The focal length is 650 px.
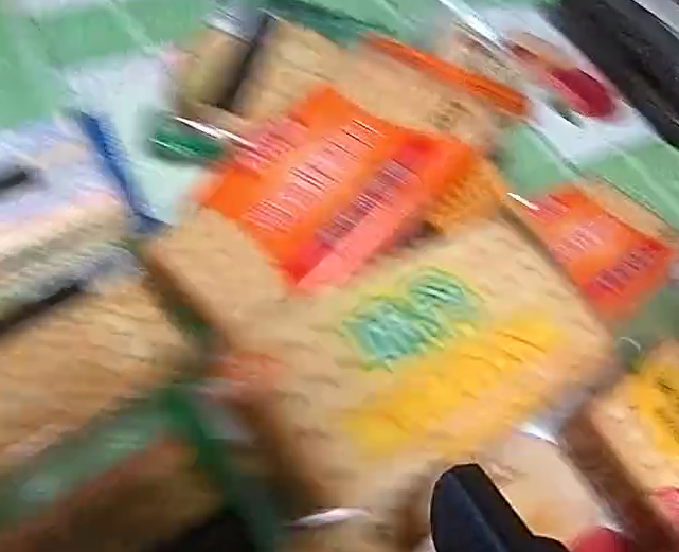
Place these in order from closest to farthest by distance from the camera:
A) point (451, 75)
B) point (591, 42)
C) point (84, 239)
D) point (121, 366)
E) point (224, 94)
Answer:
1. point (121, 366)
2. point (84, 239)
3. point (451, 75)
4. point (224, 94)
5. point (591, 42)

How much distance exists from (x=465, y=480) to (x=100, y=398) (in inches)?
3.73

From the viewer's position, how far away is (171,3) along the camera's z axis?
31.8cm

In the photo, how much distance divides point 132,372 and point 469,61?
179 mm

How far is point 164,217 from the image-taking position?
219mm

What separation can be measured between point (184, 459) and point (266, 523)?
2.2 centimetres

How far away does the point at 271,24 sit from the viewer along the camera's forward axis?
0.854ft

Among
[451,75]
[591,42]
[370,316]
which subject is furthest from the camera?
[591,42]

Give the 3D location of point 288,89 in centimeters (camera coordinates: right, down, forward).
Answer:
(-1.8, -7.3, 24.7)

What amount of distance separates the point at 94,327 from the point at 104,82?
14.4 cm

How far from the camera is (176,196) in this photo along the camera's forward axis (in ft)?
0.743

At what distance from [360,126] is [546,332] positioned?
0.294 ft

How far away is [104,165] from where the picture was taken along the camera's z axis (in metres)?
0.201

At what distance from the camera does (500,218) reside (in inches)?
6.47

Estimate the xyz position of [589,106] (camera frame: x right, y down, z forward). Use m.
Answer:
(0.145, -0.093, 0.343)

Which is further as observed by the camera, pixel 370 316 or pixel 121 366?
pixel 121 366

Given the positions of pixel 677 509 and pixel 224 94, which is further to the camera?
pixel 224 94

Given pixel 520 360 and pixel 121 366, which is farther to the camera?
pixel 121 366

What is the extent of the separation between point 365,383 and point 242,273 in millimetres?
61

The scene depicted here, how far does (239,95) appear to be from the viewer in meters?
0.238

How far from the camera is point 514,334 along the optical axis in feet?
0.472

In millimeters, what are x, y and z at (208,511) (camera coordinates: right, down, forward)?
(-25, 48, 124)

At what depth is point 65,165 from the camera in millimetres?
196
